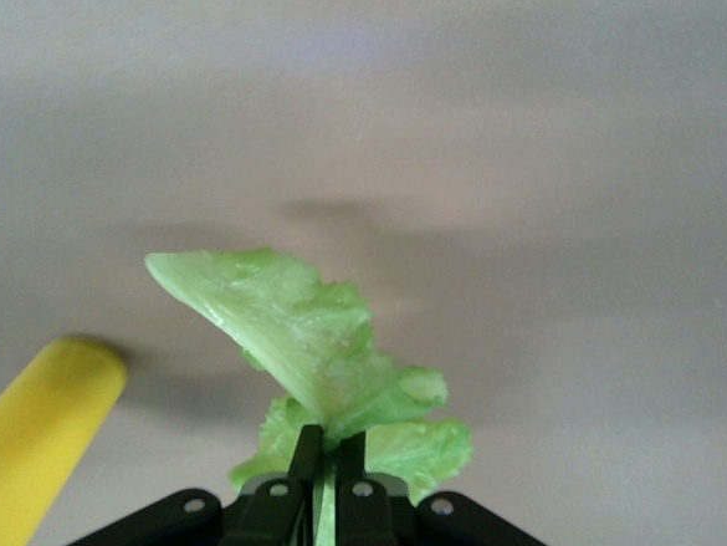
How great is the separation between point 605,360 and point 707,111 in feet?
0.436

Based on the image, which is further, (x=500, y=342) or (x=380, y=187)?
(x=500, y=342)

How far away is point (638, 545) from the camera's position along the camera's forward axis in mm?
350

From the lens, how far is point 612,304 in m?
0.245

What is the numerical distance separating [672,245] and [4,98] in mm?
306

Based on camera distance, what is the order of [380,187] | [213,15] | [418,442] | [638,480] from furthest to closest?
[638,480] → [380,187] → [213,15] → [418,442]

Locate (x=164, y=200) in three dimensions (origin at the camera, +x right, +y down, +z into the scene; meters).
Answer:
(-0.092, -0.033, 0.222)

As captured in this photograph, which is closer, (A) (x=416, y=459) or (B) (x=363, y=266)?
(A) (x=416, y=459)

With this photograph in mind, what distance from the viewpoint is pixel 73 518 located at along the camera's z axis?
0.347 meters

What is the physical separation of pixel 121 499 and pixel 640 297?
1.172 ft

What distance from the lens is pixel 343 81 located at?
0.195 m

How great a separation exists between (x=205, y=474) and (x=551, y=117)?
296 millimetres

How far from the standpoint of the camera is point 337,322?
0.148 metres

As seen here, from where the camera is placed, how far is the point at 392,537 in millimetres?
93

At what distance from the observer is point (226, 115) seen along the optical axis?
20.3 centimetres

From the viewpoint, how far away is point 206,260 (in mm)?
150

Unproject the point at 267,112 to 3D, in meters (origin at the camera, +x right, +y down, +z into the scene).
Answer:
(-0.040, -0.067, 0.202)

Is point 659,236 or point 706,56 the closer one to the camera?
point 706,56

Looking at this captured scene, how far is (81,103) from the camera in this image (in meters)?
0.202

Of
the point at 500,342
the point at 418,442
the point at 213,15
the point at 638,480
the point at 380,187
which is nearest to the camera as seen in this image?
the point at 418,442

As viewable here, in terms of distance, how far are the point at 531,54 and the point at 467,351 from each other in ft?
0.483

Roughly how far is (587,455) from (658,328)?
10.2 centimetres

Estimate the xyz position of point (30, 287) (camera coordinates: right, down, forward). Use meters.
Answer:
(-0.173, 0.008, 0.248)
